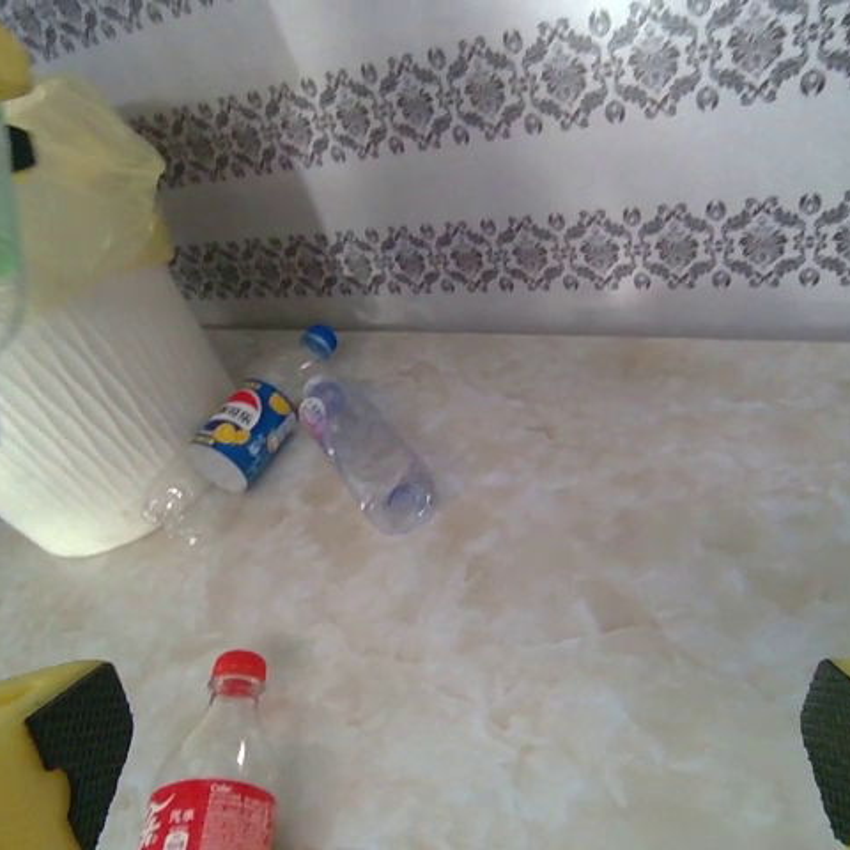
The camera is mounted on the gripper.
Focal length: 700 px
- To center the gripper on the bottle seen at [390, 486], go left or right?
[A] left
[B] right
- A
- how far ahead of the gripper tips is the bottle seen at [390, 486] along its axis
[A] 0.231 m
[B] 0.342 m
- B
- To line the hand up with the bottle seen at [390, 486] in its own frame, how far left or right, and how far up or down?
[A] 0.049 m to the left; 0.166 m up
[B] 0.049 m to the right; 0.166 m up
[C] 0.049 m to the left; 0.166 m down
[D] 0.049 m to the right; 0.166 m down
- C
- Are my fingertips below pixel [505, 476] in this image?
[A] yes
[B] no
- A
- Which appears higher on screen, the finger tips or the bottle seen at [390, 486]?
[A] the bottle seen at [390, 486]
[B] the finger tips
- A
